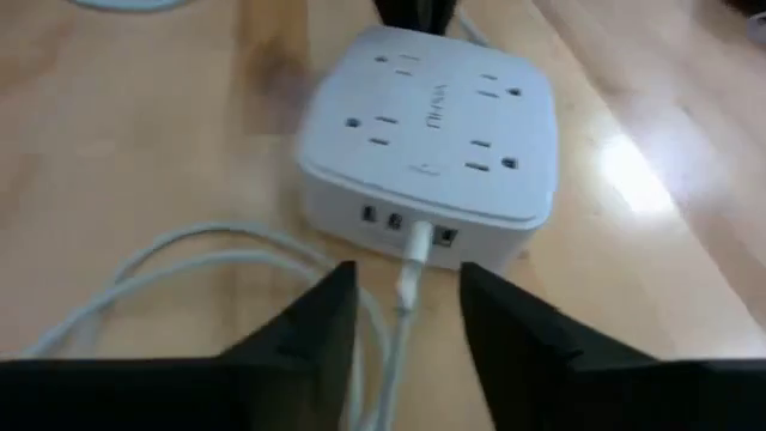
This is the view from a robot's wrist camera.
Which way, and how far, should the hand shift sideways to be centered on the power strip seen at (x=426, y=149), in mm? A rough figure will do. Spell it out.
six millimetres to the right
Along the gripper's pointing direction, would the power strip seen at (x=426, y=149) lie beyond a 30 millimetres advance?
yes
